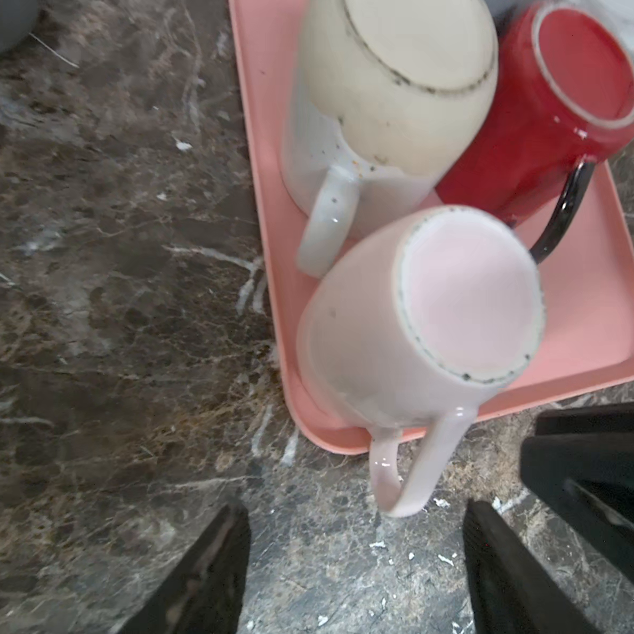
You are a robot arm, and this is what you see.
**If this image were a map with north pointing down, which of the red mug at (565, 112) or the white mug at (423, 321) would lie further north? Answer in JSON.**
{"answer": "the white mug"}

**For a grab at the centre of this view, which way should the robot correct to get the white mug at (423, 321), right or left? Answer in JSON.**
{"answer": "right"}

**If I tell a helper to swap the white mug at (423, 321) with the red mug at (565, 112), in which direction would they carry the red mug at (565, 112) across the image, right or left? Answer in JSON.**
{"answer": "left"}

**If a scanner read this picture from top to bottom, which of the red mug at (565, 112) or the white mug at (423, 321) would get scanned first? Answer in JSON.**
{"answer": "the red mug"}

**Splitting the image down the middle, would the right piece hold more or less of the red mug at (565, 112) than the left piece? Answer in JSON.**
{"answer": "more"}

